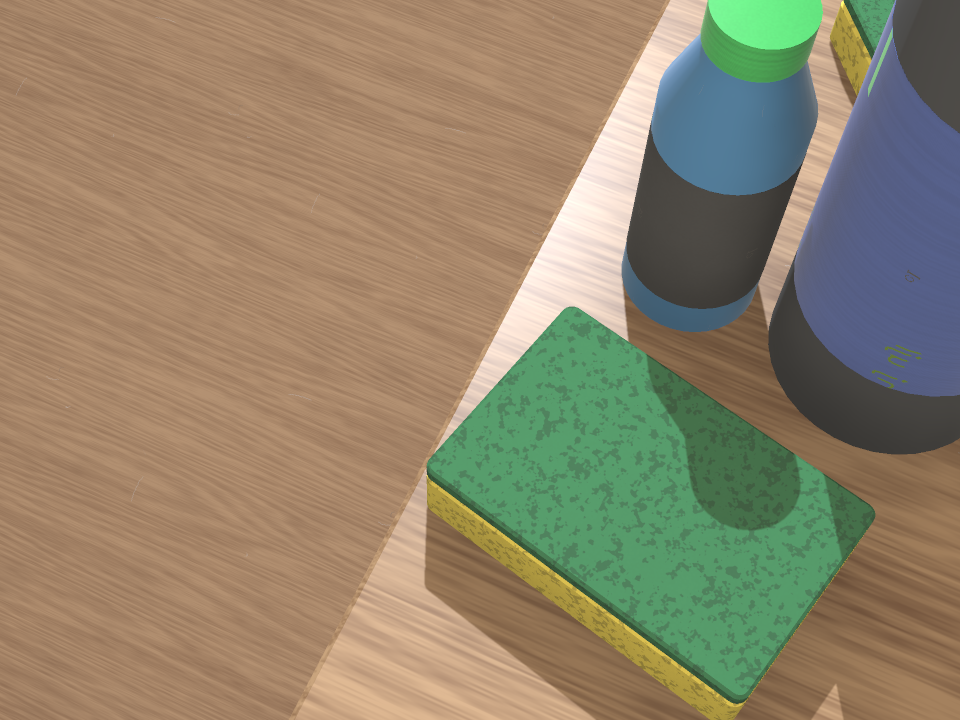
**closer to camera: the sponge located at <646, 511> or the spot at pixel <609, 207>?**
The sponge located at <646, 511>.

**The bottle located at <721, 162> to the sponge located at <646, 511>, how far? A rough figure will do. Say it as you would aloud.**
Ten centimetres.

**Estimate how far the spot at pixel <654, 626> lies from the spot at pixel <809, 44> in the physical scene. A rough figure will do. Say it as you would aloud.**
Sixteen centimetres.

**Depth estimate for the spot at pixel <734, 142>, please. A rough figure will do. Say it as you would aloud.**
Forty centimetres.

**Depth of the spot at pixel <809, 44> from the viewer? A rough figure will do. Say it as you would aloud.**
Thirty-eight centimetres.

